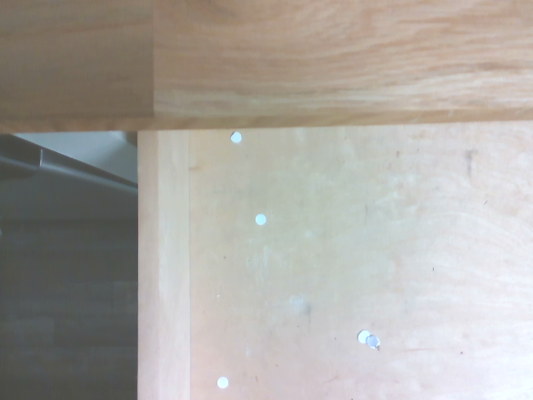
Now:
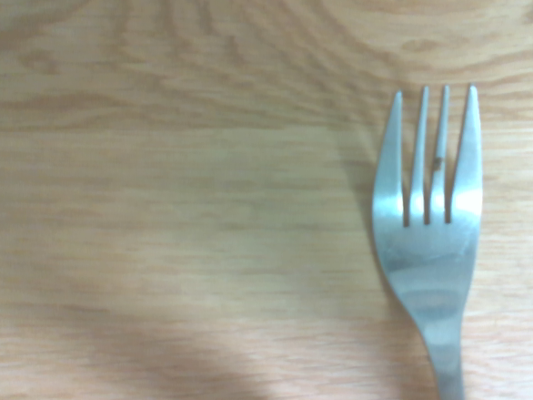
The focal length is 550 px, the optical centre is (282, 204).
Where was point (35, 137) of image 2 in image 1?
out of view
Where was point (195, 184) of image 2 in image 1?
out of view
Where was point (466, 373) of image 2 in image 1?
out of view
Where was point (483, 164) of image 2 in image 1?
out of view
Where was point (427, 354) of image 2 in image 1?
out of view
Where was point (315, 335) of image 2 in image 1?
out of view
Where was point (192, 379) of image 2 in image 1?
out of view
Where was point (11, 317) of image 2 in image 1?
out of view
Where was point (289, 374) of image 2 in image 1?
out of view
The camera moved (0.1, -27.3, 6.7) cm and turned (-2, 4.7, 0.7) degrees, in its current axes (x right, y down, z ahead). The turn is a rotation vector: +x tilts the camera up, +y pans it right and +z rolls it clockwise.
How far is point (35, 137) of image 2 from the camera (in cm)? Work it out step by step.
In image 1: out of view, so can't triangulate
Depth by eye ≈ 14.4 cm
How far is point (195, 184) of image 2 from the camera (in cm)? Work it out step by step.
In image 1: out of view, so can't triangulate
Depth by eye ≈ 14.6 cm
